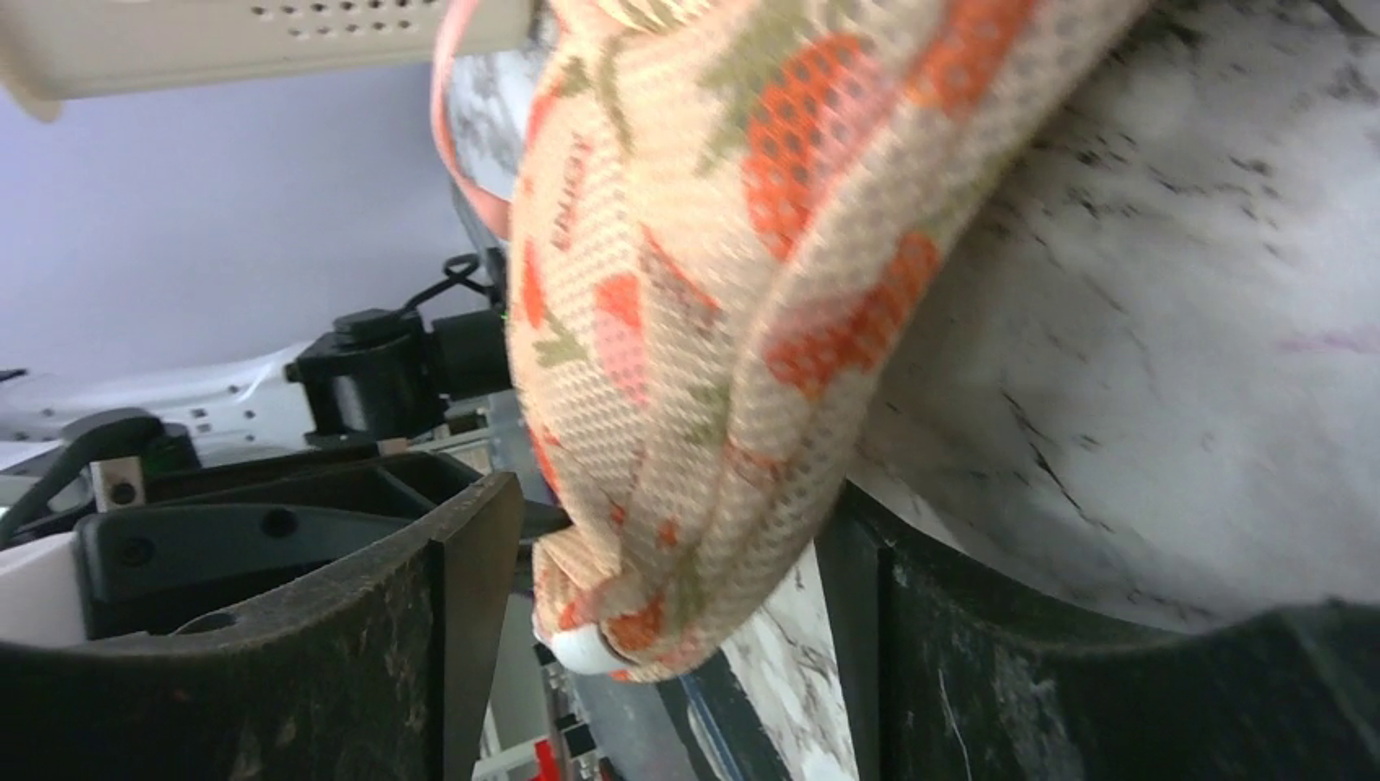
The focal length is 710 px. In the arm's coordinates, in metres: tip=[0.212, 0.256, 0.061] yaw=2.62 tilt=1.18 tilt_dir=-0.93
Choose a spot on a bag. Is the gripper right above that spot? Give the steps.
Bag: pixel (773, 139)
Where the gripper would land: (857, 430)
Gap right in the picture ≈ 0.028 m, after correcting for the viewing angle (in raw pixels, the point is left of the landing spot)
Gap up in the picture ≈ 0.072 m
Picture right, in the arm's axes = (cos(yaw), sin(yaw)) = (cos(2.62), sin(2.62)) = (-0.867, 0.498)
Picture up, in the arm's axes = (-sin(yaw), cos(yaw)) = (-0.498, -0.867)
Move = gap right * picture right + gap up * picture up = 0.028 * (-0.867, 0.498) + 0.072 * (-0.498, -0.867) = (-0.060, -0.048) m
Goal = tip + move = (0.212, 0.256) + (-0.060, -0.048) = (0.152, 0.208) m
Length of the move = sqrt((-0.060)^2 + (-0.048)^2) = 0.077 m
Lined up (within 0.02 m)? 0.077 >= 0.02, so no
